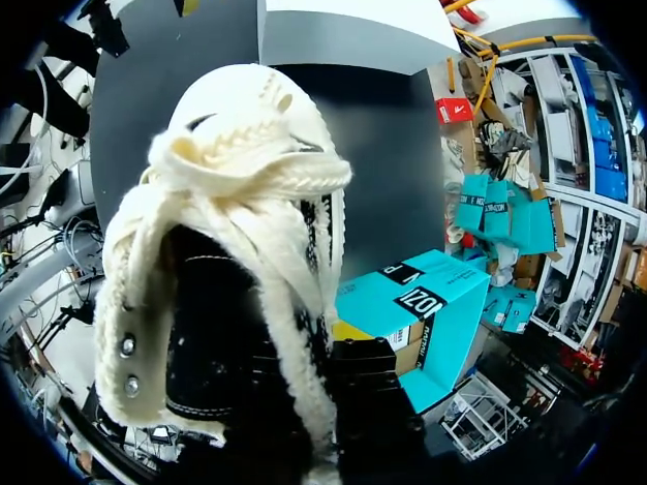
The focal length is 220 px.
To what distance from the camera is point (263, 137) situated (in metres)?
0.069

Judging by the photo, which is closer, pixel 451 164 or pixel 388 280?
pixel 388 280

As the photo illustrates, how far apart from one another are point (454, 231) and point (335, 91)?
1.340 metres

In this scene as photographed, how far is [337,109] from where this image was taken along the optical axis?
306 mm

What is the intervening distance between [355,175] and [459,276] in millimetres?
251

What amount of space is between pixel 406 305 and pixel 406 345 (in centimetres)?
29.9

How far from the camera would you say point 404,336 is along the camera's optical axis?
49.0 centimetres

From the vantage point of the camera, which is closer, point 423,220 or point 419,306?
point 419,306

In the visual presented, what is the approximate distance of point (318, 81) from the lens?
28.4cm

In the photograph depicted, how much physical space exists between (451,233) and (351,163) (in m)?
1.279

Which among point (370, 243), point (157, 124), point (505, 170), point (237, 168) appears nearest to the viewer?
point (237, 168)

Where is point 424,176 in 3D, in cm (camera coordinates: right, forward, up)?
(20.0, 38.5, 13.1)

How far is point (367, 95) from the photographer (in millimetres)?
311

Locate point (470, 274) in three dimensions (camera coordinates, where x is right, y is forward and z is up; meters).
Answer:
(0.257, 0.314, -0.056)

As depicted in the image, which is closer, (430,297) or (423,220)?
(430,297)

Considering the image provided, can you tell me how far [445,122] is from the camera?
1.025m

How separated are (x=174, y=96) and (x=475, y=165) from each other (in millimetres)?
1763

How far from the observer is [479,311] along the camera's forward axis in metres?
0.333

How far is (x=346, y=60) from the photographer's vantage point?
0.265 m

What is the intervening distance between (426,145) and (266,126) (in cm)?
40.4

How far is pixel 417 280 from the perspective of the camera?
1.122ft

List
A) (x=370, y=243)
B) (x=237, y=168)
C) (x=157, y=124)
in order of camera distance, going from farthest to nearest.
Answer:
(x=370, y=243) > (x=157, y=124) > (x=237, y=168)

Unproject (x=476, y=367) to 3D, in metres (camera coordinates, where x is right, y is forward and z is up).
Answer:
(2.608, 2.555, -2.146)
